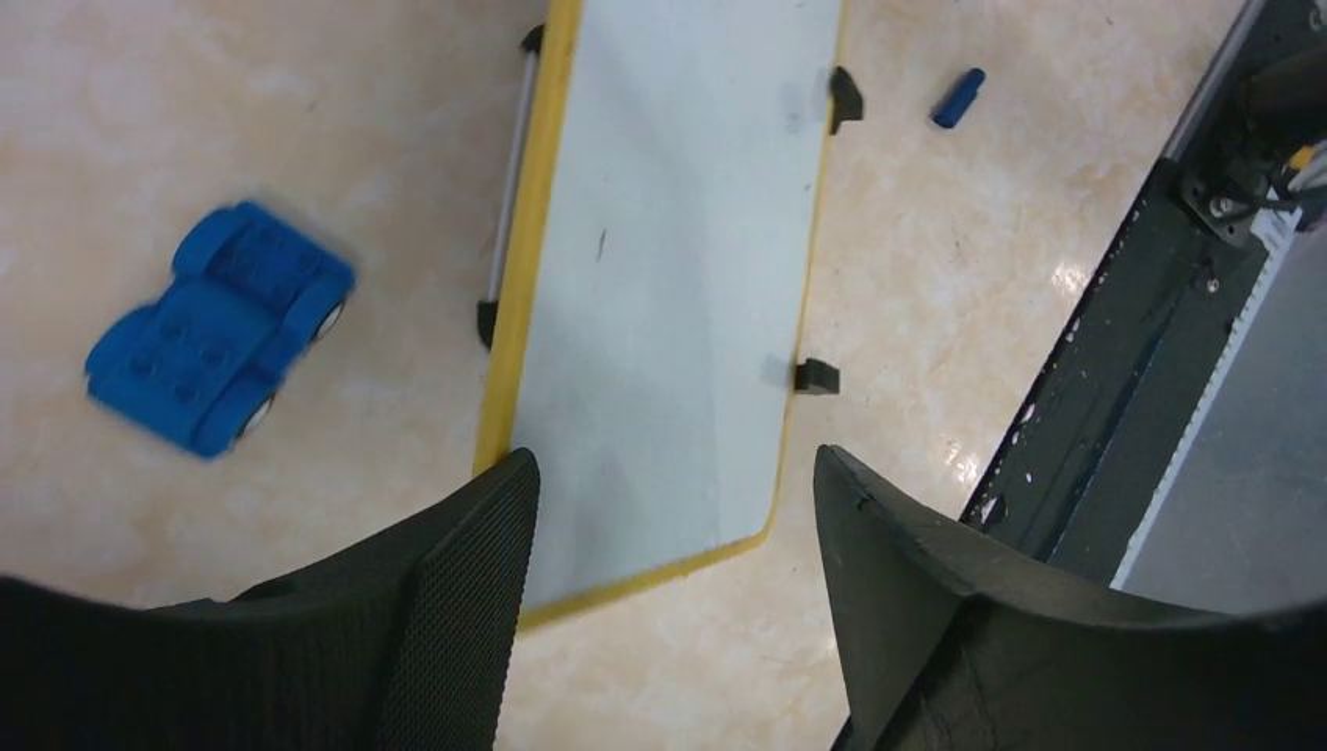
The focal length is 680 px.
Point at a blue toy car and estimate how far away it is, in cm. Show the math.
Pixel: (187, 366)
Edges: (145, 426), (294, 228)
Size in pixels = sqrt((294 - 145)^2 + (426 - 228)^2) = 248 px
Actual size: about 9.2 cm
Distance from the camera = focal length * actual size / size in pixels = 680 * 9.2 / 248 = 25.2 cm
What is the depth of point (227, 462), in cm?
28.2
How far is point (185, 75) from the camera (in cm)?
27.7
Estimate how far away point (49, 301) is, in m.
0.263
